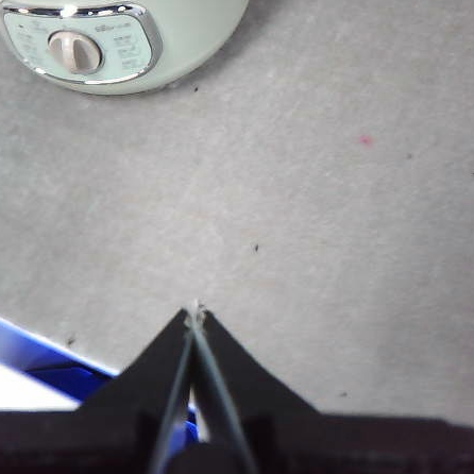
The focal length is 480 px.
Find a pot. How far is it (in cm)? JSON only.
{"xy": [169, 16], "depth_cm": 35.8}
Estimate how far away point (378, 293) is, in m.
0.360
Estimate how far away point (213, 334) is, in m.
0.112
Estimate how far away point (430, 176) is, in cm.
38.8
